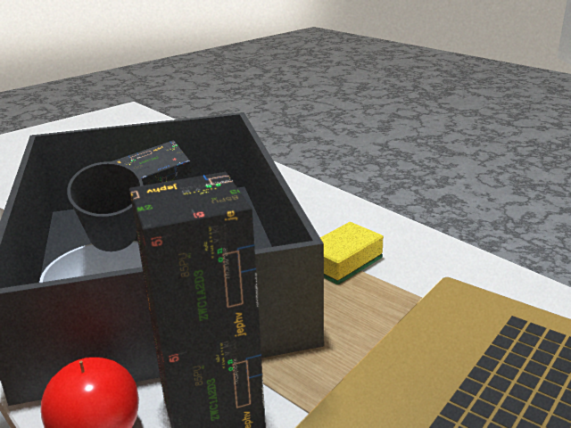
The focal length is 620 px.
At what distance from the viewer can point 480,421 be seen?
1.692 ft

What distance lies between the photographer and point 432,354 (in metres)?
0.592

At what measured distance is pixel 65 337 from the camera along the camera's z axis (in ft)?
1.788

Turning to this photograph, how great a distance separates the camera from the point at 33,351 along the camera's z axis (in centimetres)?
54.4

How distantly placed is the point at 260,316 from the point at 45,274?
23.9cm

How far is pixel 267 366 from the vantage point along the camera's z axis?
23.60 inches

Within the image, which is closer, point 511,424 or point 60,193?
point 511,424

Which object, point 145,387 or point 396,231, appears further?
point 396,231

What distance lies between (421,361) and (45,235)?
1.685ft

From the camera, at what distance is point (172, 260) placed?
0.429 meters

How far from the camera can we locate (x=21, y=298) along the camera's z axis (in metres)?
0.518

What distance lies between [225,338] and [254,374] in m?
0.048

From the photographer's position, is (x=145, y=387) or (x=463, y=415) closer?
(x=463, y=415)

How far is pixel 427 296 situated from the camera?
2.219 ft

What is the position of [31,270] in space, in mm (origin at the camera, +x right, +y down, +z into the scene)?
(-289, 64, 704)

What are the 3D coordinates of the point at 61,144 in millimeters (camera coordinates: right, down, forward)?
(-312, -97, 860)

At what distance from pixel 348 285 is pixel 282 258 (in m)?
0.176
